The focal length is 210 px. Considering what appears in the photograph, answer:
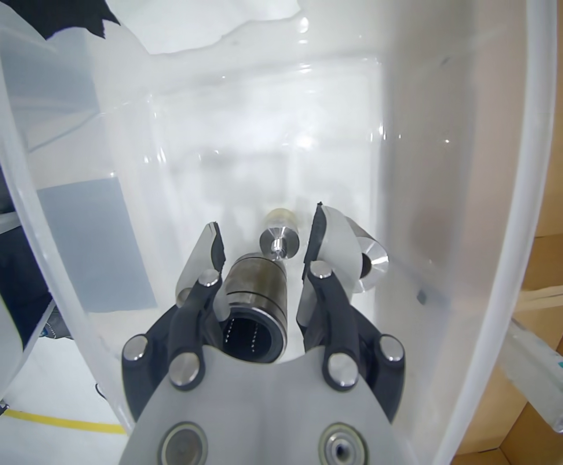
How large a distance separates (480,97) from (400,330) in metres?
0.157

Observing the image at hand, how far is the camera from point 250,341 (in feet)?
0.400

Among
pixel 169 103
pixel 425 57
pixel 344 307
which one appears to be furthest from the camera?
pixel 169 103

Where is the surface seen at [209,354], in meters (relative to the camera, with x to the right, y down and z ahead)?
(-0.019, 0.039, 0.062)

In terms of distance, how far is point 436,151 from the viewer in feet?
0.344

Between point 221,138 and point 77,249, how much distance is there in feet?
0.597

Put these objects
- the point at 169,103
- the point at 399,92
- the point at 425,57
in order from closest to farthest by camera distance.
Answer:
1. the point at 425,57
2. the point at 399,92
3. the point at 169,103

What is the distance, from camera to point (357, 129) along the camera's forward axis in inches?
5.80

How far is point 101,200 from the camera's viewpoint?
0.179 metres

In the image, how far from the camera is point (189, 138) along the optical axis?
0.159 m

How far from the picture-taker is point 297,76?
140 mm

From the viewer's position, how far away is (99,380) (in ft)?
0.335

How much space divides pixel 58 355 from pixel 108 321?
1.340 metres

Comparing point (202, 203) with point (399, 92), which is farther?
point (202, 203)

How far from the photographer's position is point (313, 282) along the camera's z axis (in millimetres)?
82

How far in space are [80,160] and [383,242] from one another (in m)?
0.261

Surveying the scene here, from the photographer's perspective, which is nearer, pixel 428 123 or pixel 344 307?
pixel 344 307

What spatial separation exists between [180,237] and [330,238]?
0.138m

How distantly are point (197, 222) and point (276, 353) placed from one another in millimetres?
117

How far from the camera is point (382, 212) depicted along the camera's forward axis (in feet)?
0.527

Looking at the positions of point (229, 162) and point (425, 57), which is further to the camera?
point (229, 162)

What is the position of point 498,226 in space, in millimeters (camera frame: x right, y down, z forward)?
(85, 1, 73)

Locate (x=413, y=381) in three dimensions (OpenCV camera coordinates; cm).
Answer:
(10.0, 11.2, 14.0)
